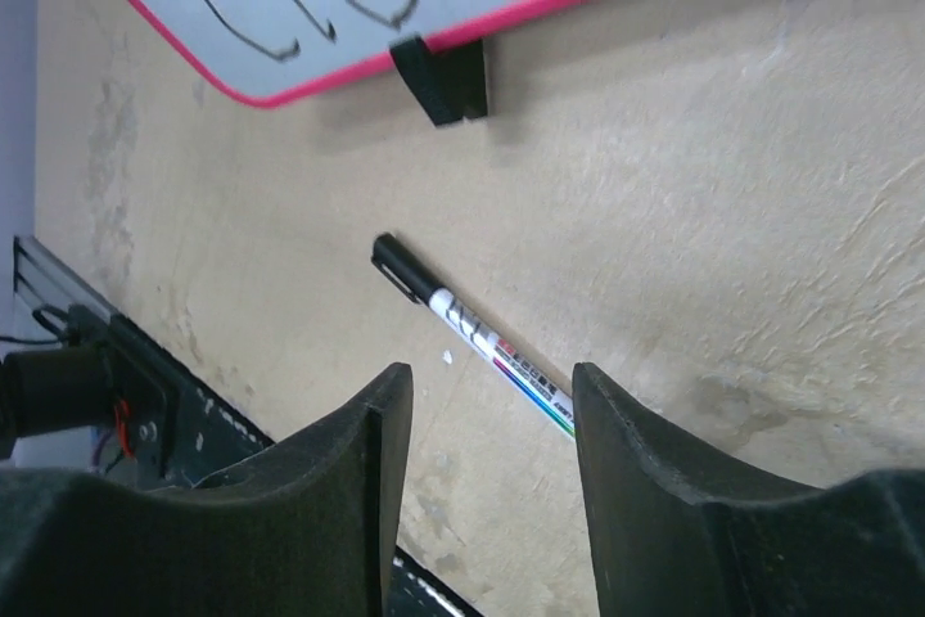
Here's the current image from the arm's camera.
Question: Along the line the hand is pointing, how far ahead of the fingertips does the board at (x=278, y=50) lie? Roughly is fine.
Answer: approximately 13 centimeters

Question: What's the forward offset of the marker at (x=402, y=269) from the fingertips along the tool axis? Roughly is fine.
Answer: approximately 8 centimeters

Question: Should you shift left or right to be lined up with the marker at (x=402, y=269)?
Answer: left

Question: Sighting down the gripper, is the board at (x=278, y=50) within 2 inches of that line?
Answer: no

